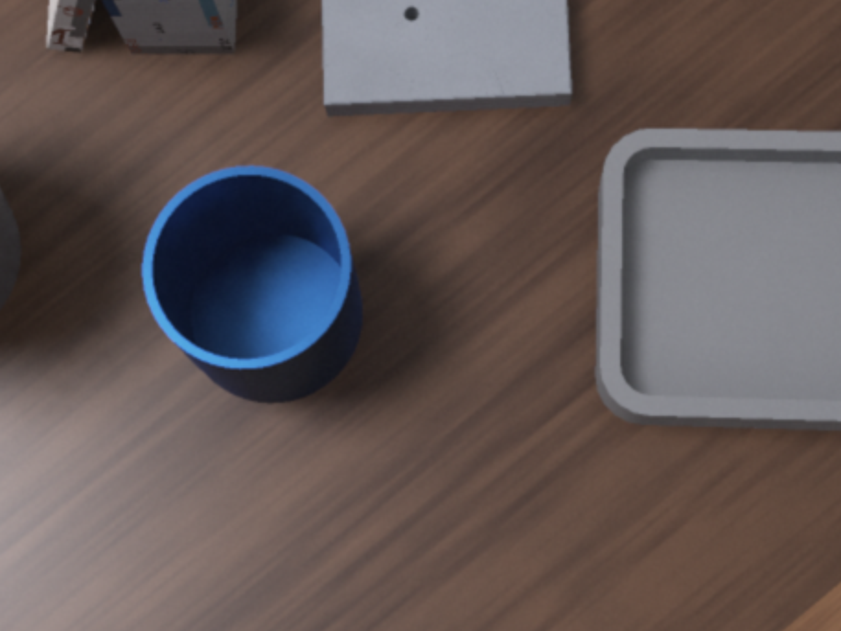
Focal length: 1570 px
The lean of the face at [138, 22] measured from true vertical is 0°.
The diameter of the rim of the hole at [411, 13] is 0.5 cm.
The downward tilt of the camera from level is 77°.
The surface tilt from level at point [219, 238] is 89°.
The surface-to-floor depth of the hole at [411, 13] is 0.9 cm.
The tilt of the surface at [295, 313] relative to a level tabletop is 0°.
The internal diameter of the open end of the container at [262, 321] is 5.7 cm.
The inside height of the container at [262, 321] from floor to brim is 6.2 cm.
